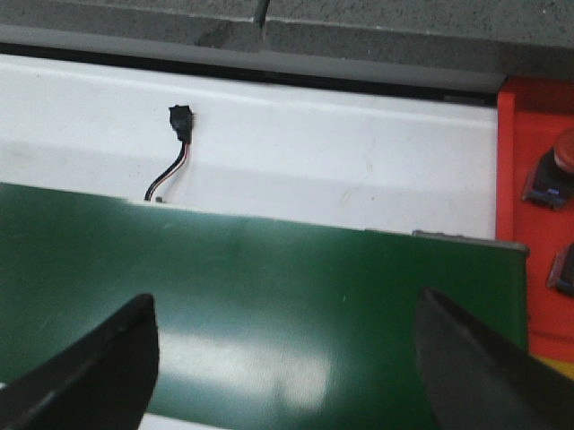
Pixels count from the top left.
The red tray at column 534, row 107 should sit in the middle of the final image. Adding canvas is not allowed, only trimming: which side, left or right? Answer: Left.
If the red tray at column 534, row 107 slid sideways at a constant speed, which way, left or right, would get it out of the photo sooner? Answer: Right.
If this picture were projected onto a translucent screen, which side would the red-capped button at column 565, row 142 be on for someone watching from behind it: right or left? Answer: Left.
